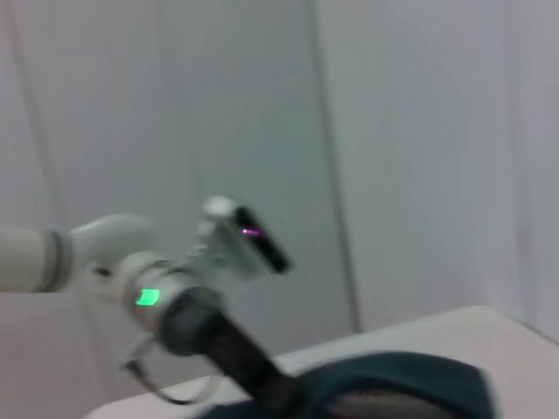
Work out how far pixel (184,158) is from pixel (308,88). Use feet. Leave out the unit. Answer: 1.2
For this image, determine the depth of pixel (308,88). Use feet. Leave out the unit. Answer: 4.4
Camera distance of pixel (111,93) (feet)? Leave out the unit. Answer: 4.4
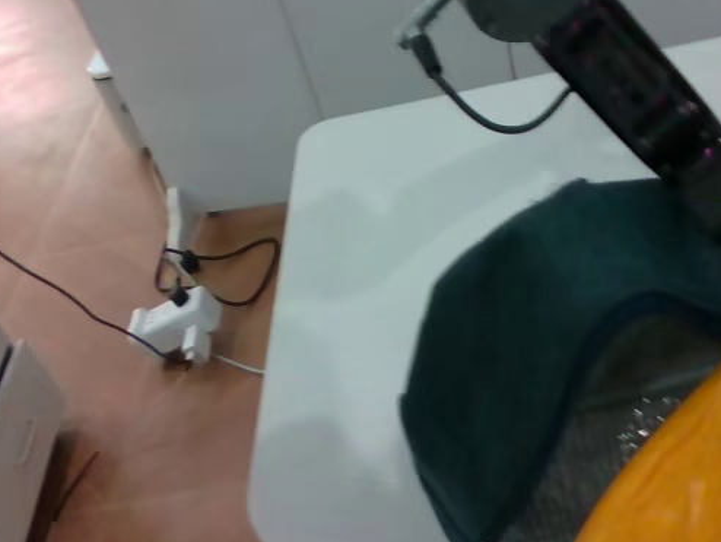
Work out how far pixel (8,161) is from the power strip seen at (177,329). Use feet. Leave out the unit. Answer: 3.5
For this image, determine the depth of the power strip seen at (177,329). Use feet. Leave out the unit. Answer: 5.3
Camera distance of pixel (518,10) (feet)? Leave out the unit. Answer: 1.2
